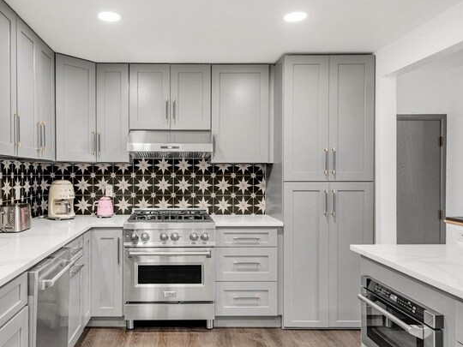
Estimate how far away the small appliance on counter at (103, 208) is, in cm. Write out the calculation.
Endpoints: (103, 195), (103, 217)
Real size ≈ 20.7 cm
Apparent size = 217 - 195 = 22 px
Focal length ≈ 360 px
Distance = focal length × real size / apparent size = 360 × 20.7 / 22 = 338.7 cm
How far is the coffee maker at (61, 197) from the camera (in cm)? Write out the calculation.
Endpoints: (61, 179), (61, 219)
Real size ≈ 36.0 cm
Apparent size = 219 - 179 = 40 px
Distance = focal length × real size / apparent size = 360 × 36.0 / 40 = 324.0 cm
